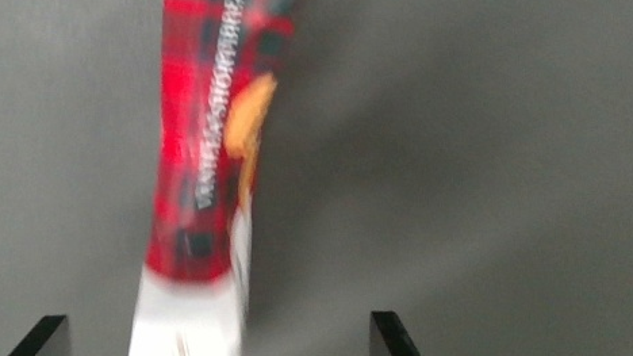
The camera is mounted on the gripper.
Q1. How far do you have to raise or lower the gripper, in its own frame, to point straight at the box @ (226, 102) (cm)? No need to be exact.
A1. In the gripper's frame, the vertical correction needed to align with the box @ (226, 102) is 7 cm up.

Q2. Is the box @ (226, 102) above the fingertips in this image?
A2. Yes.

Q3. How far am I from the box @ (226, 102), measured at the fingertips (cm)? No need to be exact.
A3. The fingertips are 7 cm from the box @ (226, 102).

